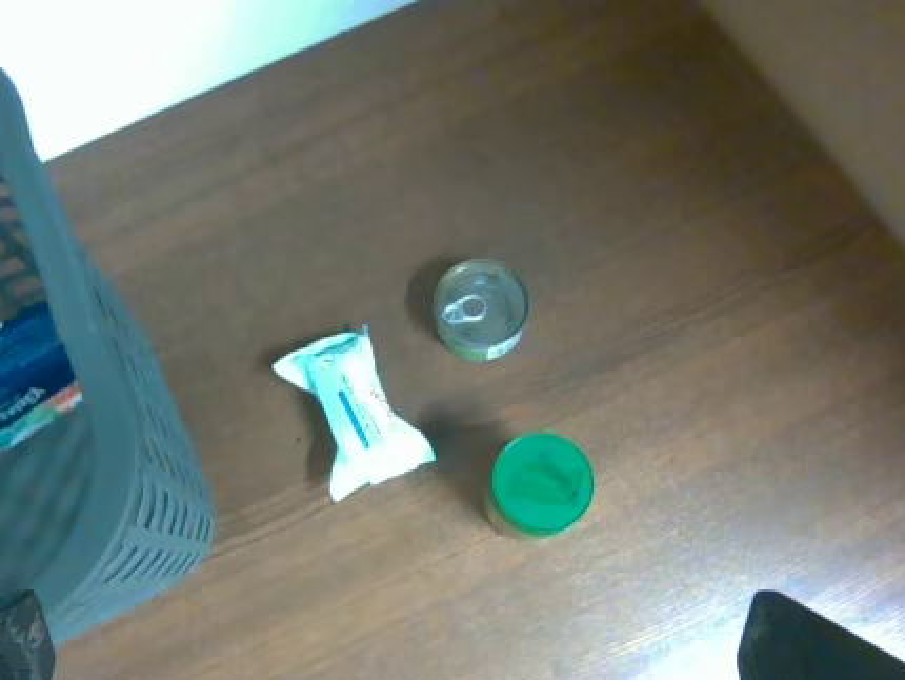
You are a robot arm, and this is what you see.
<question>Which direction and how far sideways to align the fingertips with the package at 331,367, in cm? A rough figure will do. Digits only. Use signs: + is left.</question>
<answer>5</answer>
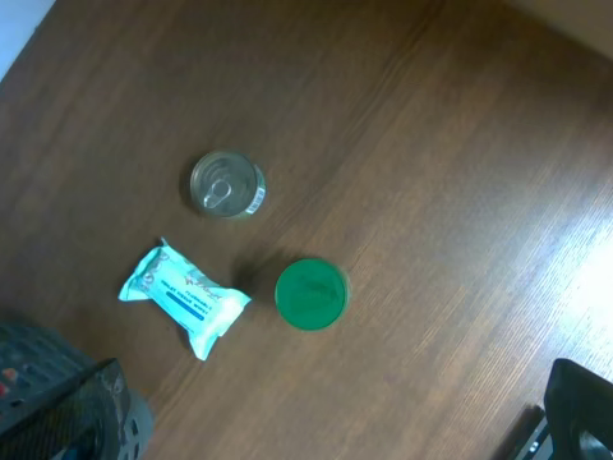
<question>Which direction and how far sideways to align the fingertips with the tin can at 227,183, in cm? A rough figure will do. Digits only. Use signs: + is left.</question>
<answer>12</answer>
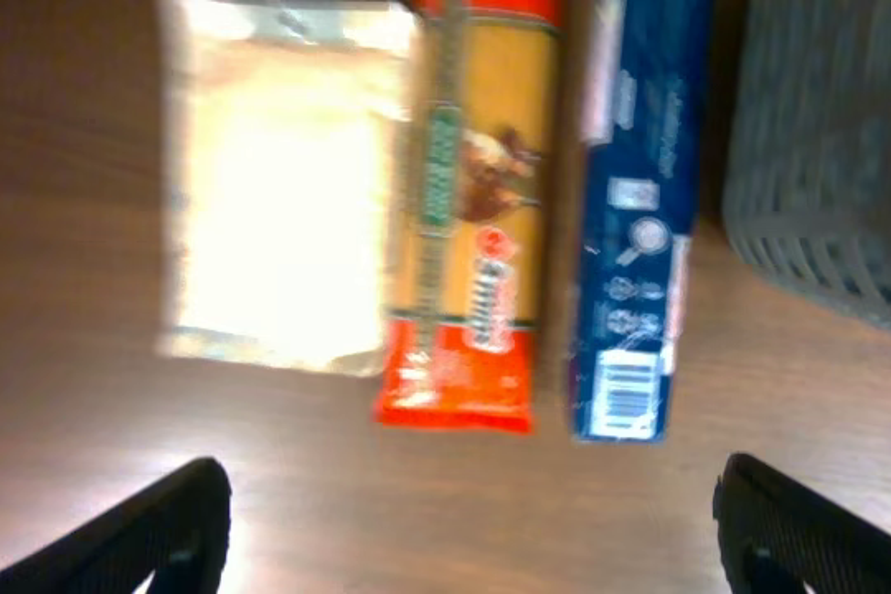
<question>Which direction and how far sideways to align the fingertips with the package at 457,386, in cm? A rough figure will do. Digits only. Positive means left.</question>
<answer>2</answer>
